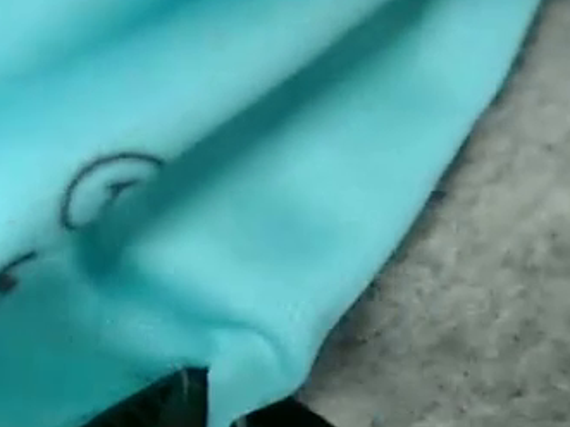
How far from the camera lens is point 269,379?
118mm

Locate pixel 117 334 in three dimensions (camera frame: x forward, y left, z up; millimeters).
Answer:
(122, 26, -19)

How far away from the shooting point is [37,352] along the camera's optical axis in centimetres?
12.3

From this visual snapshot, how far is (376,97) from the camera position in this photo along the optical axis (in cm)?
10.9

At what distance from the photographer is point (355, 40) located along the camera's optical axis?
107 mm

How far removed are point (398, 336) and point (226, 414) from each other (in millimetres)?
29

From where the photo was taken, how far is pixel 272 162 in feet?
0.371

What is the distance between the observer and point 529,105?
0.354 ft

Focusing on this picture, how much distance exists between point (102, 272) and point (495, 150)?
0.060 m

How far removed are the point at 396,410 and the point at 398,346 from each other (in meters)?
0.011

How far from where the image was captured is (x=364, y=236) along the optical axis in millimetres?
112

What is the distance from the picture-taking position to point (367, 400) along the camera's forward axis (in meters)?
0.121

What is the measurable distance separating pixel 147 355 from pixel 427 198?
1.96 inches

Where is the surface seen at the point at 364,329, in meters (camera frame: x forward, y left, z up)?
(0.117, -0.012, -0.017)
